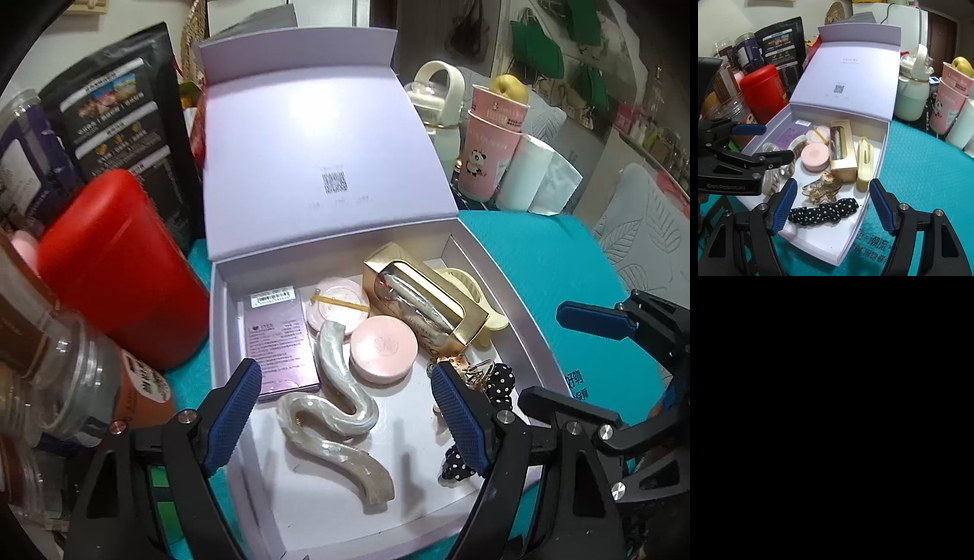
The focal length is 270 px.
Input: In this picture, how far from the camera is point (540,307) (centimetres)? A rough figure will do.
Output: 23
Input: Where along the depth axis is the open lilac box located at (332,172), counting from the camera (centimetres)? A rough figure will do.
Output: 21
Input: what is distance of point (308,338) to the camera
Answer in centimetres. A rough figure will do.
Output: 21
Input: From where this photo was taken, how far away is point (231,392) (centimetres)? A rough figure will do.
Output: 9
